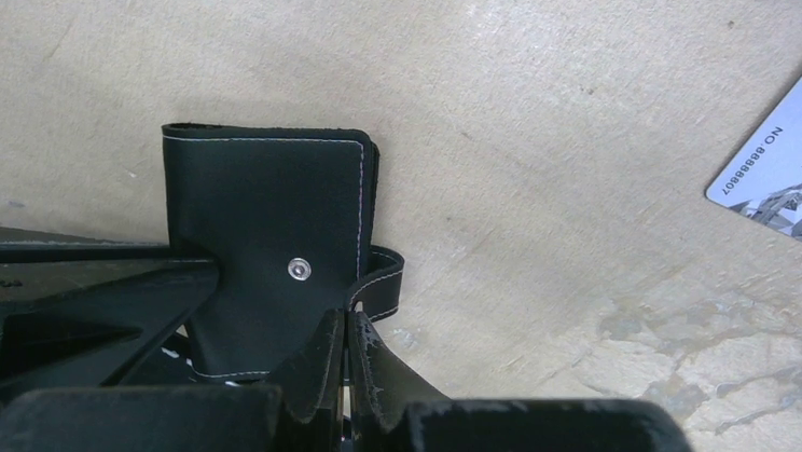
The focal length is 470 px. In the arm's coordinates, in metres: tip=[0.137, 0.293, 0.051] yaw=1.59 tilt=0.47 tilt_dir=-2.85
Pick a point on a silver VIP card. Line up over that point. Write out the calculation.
Silver VIP card: pixel (756, 187)
Going straight down, the gripper lands at: (357, 291)
Offset right in the picture ≈ 0.135 m
Offset up in the picture ≈ 0.039 m
Picture right, in the arm's axes = (cos(yaw), sin(yaw)) = (cos(1.59), sin(1.59)) = (-0.019, 1.000)
Picture up, in the arm's axes = (-sin(yaw), cos(yaw)) = (-1.000, -0.019)
Move = offset right × picture right + offset up × picture up = 0.135 × (-0.019, 1.000) + 0.039 × (-1.000, -0.019) = (-0.042, 0.134) m
Target = tip + move = (0.137, 0.293) + (-0.042, 0.134) = (0.095, 0.427) m
Distance to move = √((-0.042)² + 0.134²) = 0.140 m
Lined up already (within 0.02 m)? 0.140 ≥ 0.02, so no
